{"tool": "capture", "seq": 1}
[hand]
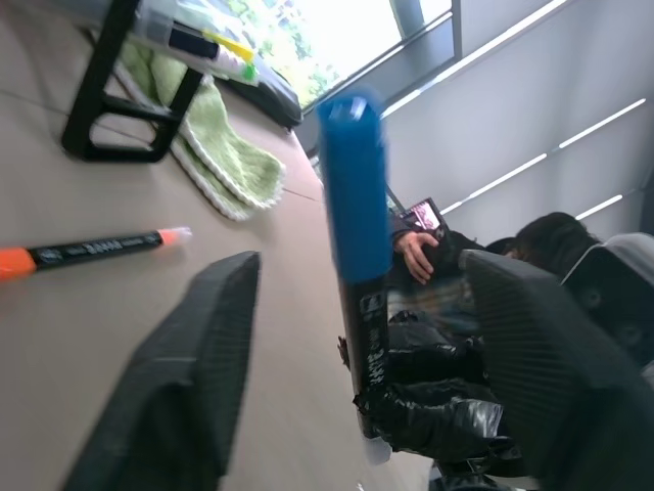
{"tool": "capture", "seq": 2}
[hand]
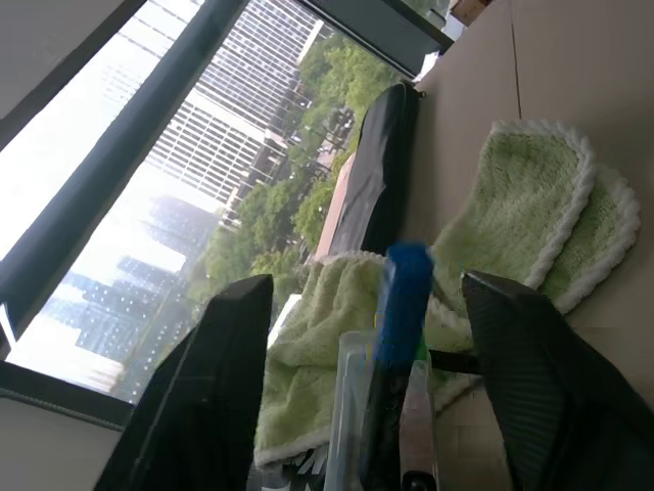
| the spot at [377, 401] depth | 101 millimeters |
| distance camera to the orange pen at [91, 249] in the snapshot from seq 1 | 182 millimeters |
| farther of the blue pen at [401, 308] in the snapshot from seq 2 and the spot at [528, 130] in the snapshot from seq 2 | the spot at [528, 130] in the snapshot from seq 2 |
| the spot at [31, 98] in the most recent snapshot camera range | 585 millimeters |
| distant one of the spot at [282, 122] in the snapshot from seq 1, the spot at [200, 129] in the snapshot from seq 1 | the spot at [282, 122] in the snapshot from seq 1 |
